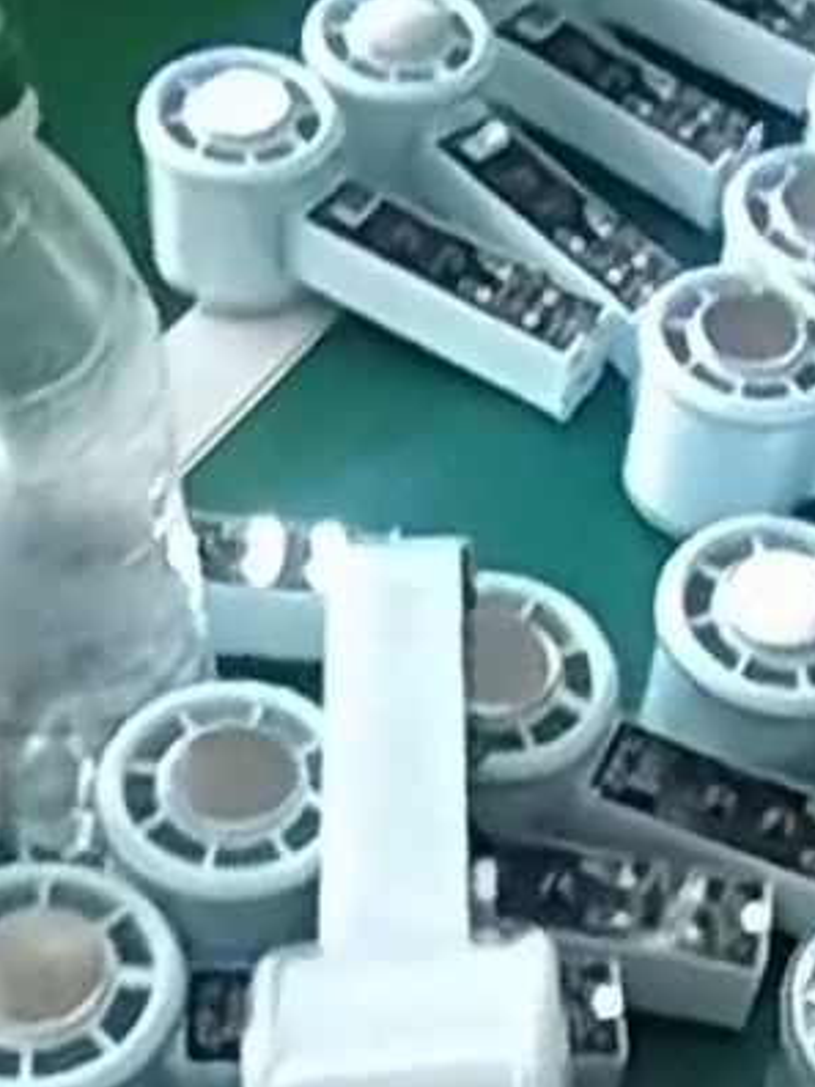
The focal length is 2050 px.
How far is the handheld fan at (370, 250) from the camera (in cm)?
62.0
